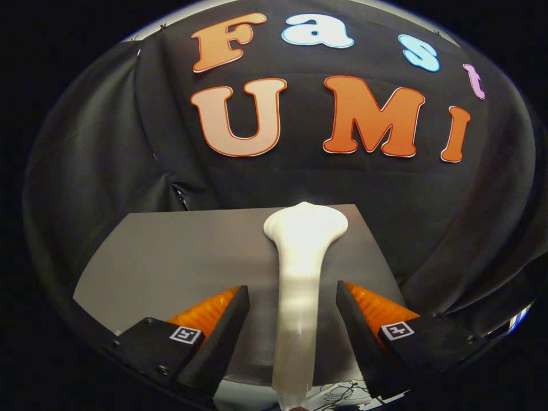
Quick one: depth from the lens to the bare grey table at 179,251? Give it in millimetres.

Approximately 232mm

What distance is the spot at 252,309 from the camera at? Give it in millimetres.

Approximately 155mm

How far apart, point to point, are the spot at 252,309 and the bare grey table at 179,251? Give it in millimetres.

Approximately 141mm

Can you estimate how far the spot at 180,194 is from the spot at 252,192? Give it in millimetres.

Approximately 347mm

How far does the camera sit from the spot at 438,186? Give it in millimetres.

Approximately 566mm

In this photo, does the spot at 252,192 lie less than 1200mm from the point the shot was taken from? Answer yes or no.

Yes

